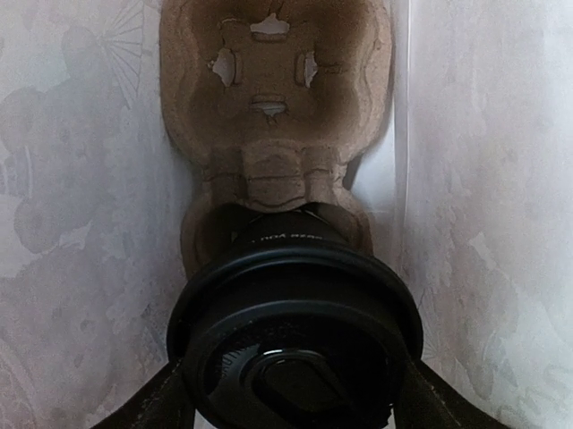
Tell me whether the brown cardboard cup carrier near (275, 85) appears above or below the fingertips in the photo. Above.
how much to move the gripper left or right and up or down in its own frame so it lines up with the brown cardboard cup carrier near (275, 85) Left 0.011 m, up 0.088 m.
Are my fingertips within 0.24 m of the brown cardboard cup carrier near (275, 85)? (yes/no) Yes.
